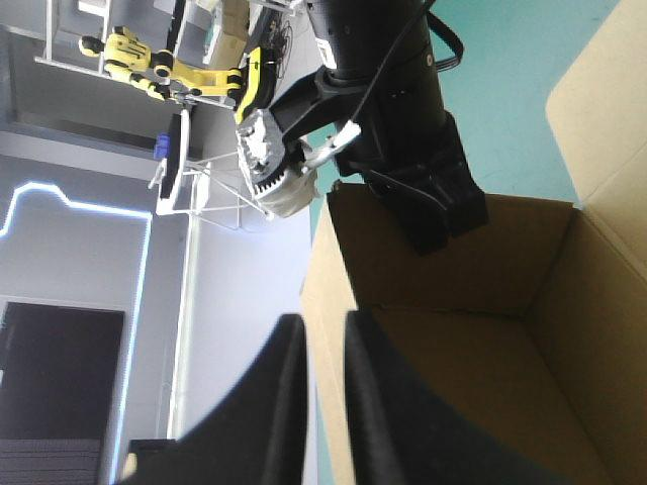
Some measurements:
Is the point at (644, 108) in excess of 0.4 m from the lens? nope
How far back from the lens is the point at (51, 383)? Looks like 4.16 m.
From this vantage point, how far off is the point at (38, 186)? Somewhere near 4.68 m.
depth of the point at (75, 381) About 4.24 m.
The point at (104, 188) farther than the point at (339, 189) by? Roughly 4.65 m.
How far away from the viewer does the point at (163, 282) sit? Roughly 4.90 m.
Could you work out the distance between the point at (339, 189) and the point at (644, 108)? ~0.20 m
